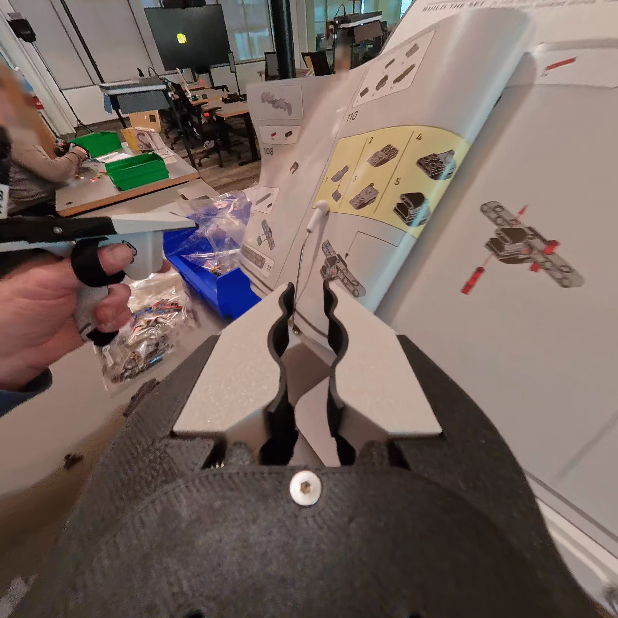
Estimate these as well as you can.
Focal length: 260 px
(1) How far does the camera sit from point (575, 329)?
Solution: 4.6 inches.
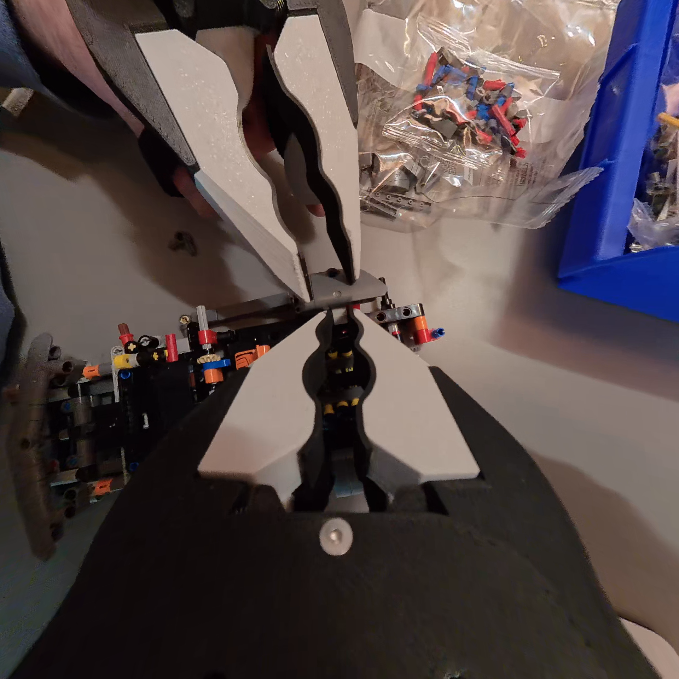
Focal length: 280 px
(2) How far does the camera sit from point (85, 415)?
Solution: 6.6 inches.
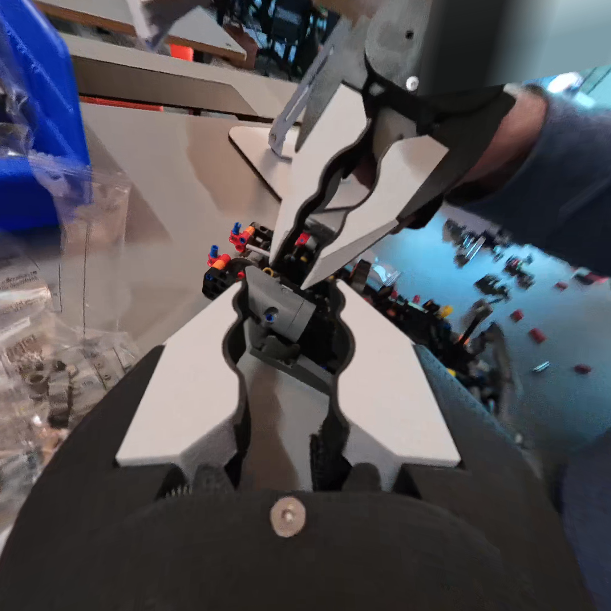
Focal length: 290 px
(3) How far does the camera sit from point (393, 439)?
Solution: 2.6 inches.
